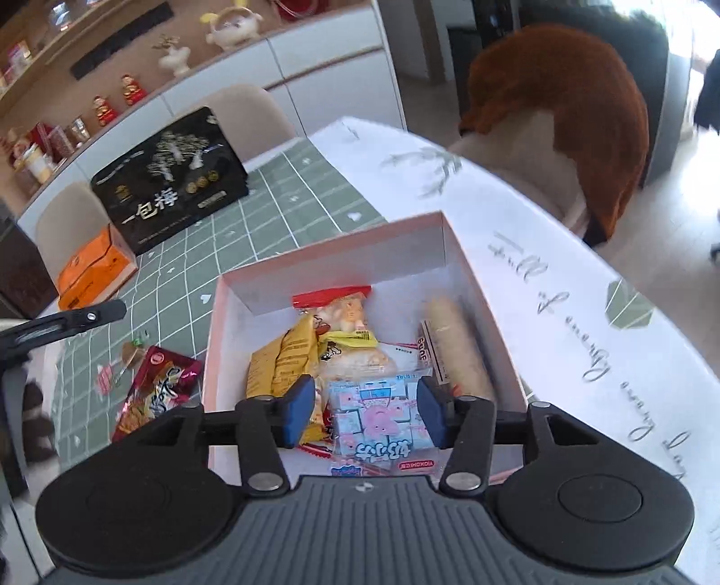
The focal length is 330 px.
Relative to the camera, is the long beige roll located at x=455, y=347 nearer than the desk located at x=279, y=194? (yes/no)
yes
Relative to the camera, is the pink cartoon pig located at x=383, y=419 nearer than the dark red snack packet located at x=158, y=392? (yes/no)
yes
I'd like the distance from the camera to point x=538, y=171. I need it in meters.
From where the picture was taken, point x=538, y=171 is about 0.710 meters away.
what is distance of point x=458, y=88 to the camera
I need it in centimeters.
The distance between the lens and point x=458, y=88 is 183.3 centimeters.
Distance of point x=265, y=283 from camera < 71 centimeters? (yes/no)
yes
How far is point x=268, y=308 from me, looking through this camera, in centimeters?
The camera sees point x=268, y=308 at a depth of 31.4 centimeters.
